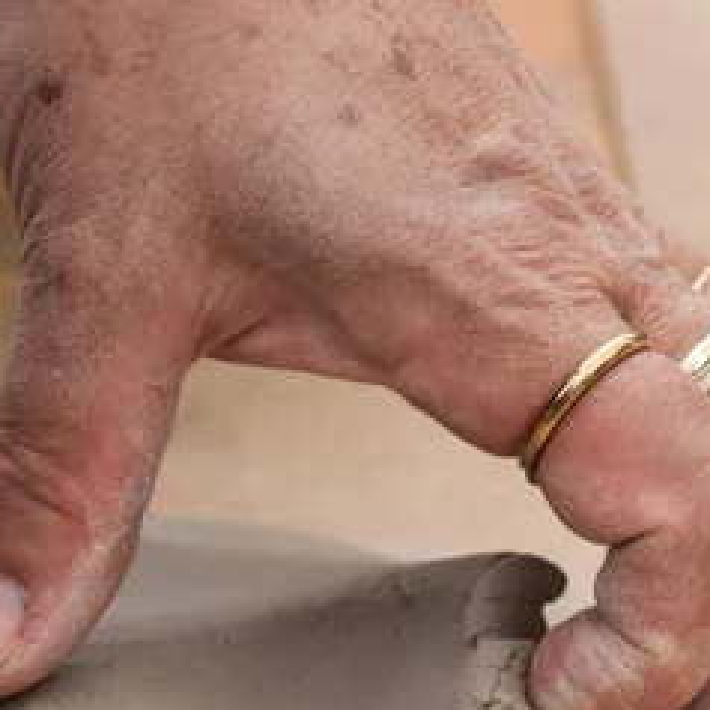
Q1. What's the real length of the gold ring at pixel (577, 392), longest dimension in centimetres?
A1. 2.1

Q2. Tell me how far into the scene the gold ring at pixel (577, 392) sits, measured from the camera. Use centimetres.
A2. 44.9

